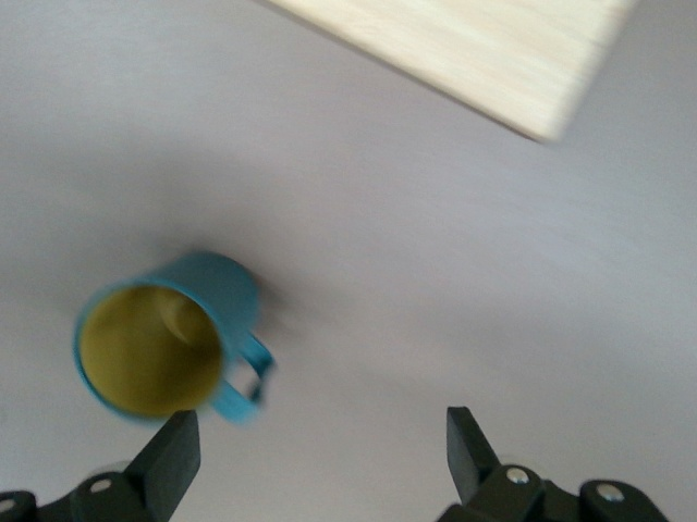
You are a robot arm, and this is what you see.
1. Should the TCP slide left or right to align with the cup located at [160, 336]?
I'd say left.
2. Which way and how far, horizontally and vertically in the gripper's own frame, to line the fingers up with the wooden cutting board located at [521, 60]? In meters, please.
The gripper should go 0.119 m right and 0.175 m up.
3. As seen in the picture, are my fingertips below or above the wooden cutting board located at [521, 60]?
The fingertips appear below the wooden cutting board located at [521, 60] in the picture.
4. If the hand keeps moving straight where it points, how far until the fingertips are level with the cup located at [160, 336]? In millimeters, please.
Approximately 130 mm.
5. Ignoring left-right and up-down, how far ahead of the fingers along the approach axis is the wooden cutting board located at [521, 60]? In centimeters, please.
That'd be 12.0 cm.
